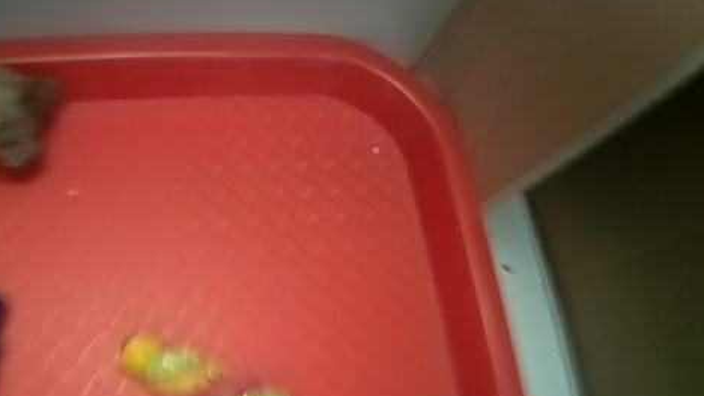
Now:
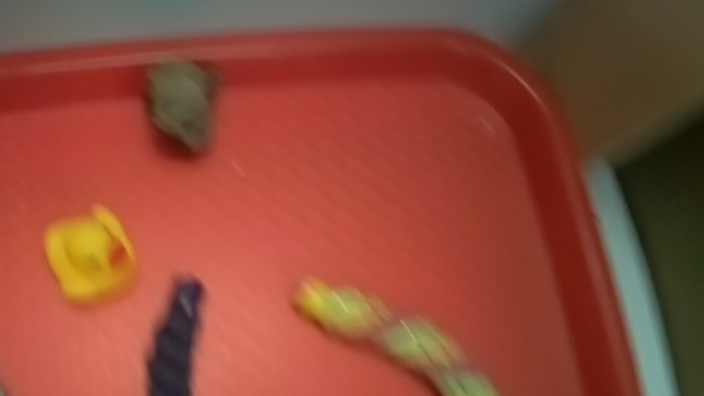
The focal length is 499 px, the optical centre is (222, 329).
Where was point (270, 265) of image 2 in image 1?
[95, 309]
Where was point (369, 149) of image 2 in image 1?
[229, 175]
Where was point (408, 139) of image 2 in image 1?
[278, 164]
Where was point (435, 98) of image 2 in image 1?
[316, 118]
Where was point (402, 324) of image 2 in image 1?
[249, 384]
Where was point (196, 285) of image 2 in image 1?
[1, 330]
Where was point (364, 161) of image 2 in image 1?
[222, 189]
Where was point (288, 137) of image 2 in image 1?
[131, 158]
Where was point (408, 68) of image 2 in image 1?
[283, 82]
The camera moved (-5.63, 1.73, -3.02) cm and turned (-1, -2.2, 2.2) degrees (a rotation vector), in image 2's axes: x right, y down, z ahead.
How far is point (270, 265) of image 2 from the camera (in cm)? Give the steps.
Same point in image 1: (95, 309)
Lens distortion: small
Without the rotation = (95, 309) rotated by (1, 2.2, -2.2) degrees = (114, 305)
Shift in x = 114 - 270 = -156 px
Pixels from centre = 114 - 222 = -108 px
Depth = (focal length * move right - pixels from centre * move ahead) / shift = (499 * (-5.63) - (-108) * (-3.02)) / (-156) = (-2809.37 - 326.16) / (-156) = -3135.53 / (-156) = 20.1 cm
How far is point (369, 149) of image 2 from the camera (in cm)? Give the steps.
Same point in image 1: (229, 175)
Lens distortion: small
Without the rotation = (229, 175) rotated by (1, 2.2, -2.2) degrees = (242, 165)
Shift in x = 242 - 369 = -127 px
Pixels from centre = 242 - 222 = 20 px
Depth = (focal length * move right - pixels from centre * move ahead) / shift = (499 * (-5.63) - 20 * (-3.02)) / (-127) = (-2809.37 - (-60.4)) / (-127) = -2748.97 / (-127) = 21.6 cm
